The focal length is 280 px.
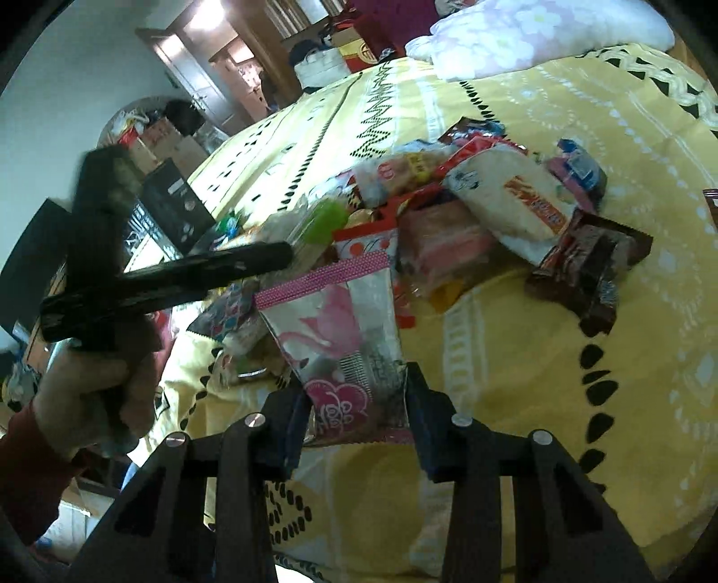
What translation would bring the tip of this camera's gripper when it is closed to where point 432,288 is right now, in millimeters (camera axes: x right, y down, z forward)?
(47, -44, 42)

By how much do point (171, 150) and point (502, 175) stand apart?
2082mm

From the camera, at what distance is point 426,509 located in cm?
10.7

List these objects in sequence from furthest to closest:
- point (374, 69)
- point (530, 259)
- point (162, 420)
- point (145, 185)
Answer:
point (374, 69) > point (145, 185) > point (162, 420) > point (530, 259)

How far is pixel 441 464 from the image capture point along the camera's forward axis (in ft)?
0.206

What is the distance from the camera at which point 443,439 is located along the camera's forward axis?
0.072 metres

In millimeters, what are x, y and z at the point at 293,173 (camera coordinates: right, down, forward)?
(-116, -228, 454)

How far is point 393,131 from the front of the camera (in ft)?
1.299

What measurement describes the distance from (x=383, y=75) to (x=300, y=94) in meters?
1.276

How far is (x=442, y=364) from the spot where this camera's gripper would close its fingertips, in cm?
5.7

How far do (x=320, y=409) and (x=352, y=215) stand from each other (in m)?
0.166

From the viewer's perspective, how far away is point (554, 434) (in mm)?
100

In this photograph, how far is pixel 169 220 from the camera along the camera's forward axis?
369mm

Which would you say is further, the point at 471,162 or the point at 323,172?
the point at 323,172

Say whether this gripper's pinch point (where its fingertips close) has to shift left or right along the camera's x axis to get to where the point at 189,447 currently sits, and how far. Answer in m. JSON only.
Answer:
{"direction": "left", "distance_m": 0.053}

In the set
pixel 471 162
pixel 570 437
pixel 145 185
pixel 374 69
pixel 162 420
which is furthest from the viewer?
pixel 374 69

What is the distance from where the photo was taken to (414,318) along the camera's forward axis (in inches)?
7.33

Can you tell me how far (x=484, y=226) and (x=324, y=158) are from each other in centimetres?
37.8

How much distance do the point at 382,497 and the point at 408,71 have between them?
99.7cm

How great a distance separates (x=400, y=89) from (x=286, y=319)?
709 mm

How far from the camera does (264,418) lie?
7.8 centimetres

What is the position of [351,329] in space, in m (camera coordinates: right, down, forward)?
(-0.002, 0.011, 0.097)

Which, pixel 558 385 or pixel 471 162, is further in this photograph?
pixel 471 162

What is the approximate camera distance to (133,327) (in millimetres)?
88

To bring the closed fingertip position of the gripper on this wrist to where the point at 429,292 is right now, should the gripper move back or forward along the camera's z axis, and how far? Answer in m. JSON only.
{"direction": "forward", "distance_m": 0.043}

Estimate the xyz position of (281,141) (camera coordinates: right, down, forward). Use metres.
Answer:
(-0.207, -0.430, 0.641)

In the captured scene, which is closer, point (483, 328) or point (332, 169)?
point (483, 328)
